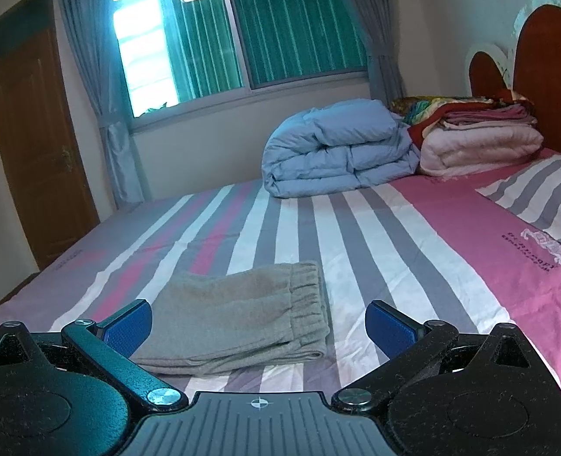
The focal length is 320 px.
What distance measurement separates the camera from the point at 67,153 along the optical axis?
73.77 inches

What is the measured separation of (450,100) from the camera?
959 mm

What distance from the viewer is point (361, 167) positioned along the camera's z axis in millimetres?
1056

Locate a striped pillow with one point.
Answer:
(555, 201)

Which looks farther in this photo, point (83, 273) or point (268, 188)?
point (268, 188)

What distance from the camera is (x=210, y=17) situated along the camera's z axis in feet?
5.630

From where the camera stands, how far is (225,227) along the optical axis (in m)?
0.969

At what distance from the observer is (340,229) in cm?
77.0

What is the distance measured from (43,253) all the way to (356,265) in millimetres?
2618

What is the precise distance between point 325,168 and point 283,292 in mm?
678

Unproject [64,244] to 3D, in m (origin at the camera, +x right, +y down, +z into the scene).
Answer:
(-1.682, 0.130, 2.126)

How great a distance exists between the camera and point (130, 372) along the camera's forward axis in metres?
0.063

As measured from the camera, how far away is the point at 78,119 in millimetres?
1823

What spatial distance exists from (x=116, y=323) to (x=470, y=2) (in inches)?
72.11

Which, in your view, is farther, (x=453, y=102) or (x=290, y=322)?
(x=453, y=102)

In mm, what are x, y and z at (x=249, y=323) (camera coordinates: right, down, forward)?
(-42, 133, 437)

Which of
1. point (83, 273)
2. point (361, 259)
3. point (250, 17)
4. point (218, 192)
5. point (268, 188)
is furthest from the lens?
point (250, 17)

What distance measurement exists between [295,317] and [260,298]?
0.266 ft
